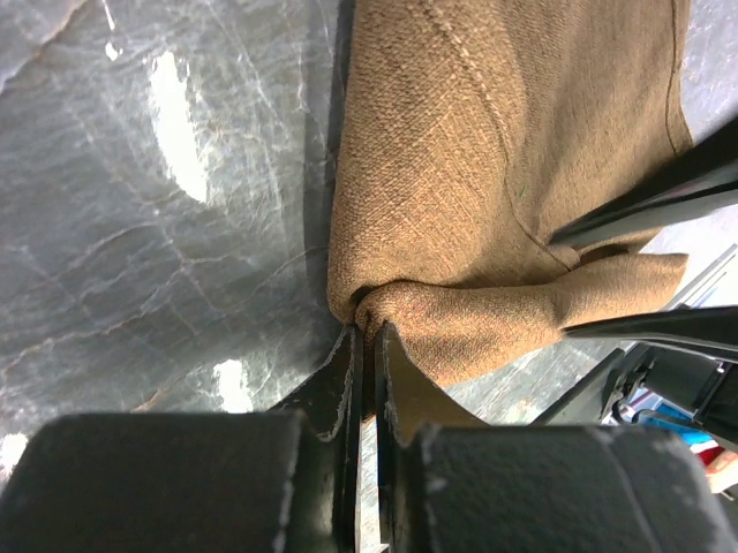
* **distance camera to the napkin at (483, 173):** 15 centimeters
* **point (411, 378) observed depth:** 10 centimeters
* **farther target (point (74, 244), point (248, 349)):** point (248, 349)
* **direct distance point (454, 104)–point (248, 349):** 9 centimeters
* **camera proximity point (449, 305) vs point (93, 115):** point (93, 115)
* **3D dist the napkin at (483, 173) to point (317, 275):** 6 centimeters
